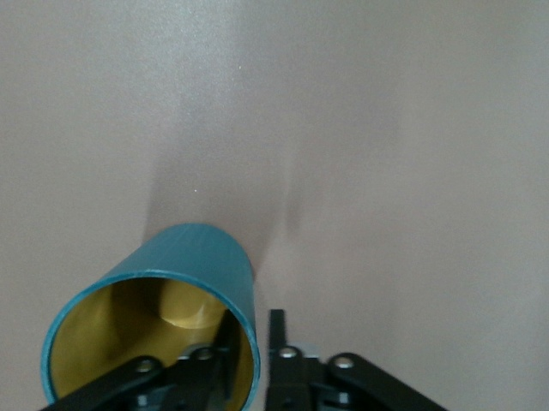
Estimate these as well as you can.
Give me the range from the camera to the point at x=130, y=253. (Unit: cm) 20.5
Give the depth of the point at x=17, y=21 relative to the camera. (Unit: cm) 18.0
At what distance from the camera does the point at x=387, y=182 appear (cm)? 20.9
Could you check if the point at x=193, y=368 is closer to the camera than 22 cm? Yes.
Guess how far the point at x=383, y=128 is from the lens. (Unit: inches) 8.0
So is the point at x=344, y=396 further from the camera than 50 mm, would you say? Yes.
